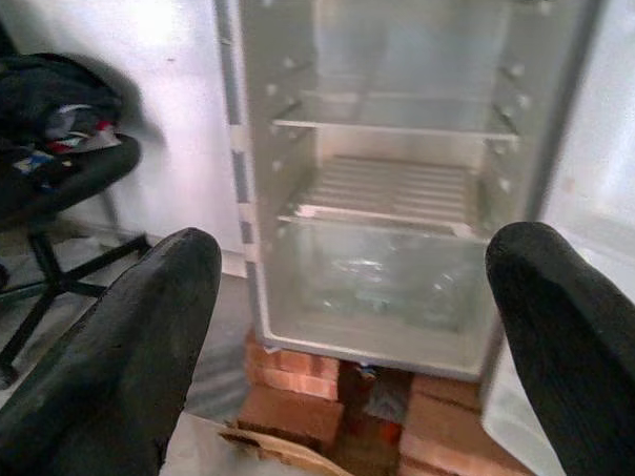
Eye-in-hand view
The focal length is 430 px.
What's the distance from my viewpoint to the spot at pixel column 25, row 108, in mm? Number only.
935
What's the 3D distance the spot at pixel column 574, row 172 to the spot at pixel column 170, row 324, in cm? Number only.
41.9
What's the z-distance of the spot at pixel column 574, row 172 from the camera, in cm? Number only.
38.9
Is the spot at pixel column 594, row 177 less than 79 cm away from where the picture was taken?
yes
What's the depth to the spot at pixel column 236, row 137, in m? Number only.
0.611
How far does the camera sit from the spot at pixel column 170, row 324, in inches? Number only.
2.9
